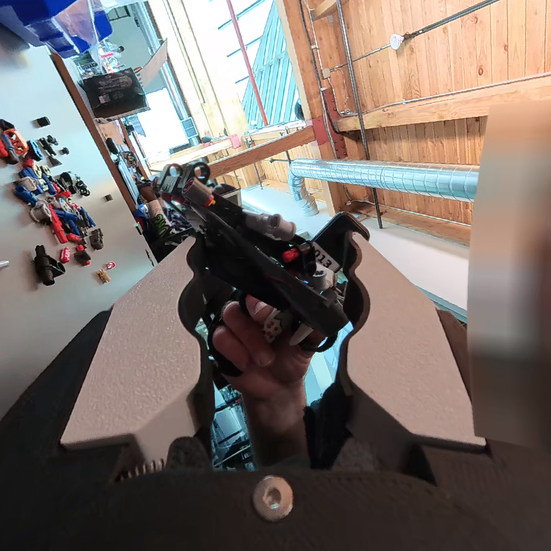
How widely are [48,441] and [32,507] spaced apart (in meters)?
0.011

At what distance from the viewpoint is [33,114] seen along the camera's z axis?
0.947 feet

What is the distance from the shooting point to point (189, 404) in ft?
0.228

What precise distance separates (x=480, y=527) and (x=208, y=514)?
3.8cm

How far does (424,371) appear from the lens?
0.242 ft

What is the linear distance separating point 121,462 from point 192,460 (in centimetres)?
1.3

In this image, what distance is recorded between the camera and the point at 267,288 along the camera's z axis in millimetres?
147

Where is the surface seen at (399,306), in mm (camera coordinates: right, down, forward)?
(35, 9, 92)

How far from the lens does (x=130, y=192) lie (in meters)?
1.537

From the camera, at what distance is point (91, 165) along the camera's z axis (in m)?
0.453

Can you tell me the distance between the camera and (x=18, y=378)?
12.1cm

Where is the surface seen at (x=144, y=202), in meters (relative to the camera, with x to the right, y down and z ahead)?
(-0.776, -0.438, 1.957)

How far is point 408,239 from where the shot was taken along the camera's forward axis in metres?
3.655

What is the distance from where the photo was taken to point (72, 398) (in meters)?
0.068

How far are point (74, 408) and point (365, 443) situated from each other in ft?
0.196

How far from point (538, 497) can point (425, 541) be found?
23 mm

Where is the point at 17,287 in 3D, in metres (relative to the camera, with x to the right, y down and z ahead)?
(-0.113, 0.005, 0.146)
